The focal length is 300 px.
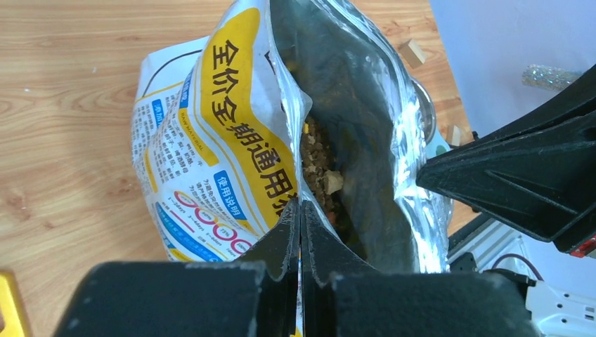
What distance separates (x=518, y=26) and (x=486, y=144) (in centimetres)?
62.7

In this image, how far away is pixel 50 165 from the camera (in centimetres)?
30.6

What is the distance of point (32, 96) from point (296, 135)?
0.326m

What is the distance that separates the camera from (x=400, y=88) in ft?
0.561

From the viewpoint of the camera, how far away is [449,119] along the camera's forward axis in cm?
65.8

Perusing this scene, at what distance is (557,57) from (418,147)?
2.033 ft

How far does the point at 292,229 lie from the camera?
4.34 inches

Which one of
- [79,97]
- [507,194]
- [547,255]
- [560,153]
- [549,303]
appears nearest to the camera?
[560,153]

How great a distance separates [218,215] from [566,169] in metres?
0.195

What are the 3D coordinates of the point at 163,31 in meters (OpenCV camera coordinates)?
(-0.177, -0.178, 0.381)

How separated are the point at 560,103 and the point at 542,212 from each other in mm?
61

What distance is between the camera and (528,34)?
23.88 inches

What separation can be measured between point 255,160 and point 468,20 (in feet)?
2.416

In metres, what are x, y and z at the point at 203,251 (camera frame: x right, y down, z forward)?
(-0.070, 0.056, 0.211)

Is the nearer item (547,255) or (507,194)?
(507,194)

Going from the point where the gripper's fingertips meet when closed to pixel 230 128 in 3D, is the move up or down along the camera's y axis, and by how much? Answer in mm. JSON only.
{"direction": "up", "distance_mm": 41}

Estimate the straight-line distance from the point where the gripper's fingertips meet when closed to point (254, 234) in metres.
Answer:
0.051

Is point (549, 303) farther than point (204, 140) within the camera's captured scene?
Yes

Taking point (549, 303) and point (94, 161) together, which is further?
point (549, 303)

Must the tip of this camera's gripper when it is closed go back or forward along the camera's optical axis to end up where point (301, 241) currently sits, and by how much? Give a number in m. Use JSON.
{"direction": "back", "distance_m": 0.046}

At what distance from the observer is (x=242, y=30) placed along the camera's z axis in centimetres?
15.7

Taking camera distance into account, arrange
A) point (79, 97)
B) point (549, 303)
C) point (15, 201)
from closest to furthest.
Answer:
point (15, 201) → point (79, 97) → point (549, 303)

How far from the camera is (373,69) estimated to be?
16.8 cm

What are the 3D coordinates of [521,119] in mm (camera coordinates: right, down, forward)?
(122, -29, 168)

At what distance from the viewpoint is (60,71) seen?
321 millimetres

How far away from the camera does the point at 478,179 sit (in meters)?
0.170

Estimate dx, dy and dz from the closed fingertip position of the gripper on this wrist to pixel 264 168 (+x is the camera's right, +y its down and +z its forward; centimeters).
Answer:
(-2.0, -1.9, 1.7)
